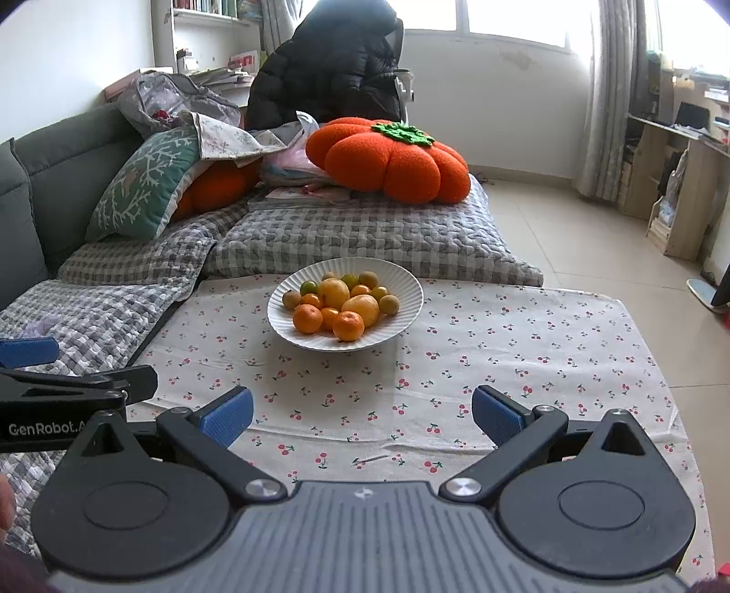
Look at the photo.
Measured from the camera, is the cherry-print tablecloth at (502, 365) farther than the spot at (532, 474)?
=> yes
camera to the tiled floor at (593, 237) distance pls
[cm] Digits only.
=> 149.4
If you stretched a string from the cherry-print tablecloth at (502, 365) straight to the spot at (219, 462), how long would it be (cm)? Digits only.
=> 40.1
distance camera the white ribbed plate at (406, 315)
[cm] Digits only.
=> 43.4
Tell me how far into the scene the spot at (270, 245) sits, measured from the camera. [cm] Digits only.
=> 58.2
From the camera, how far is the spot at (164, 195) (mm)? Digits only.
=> 588
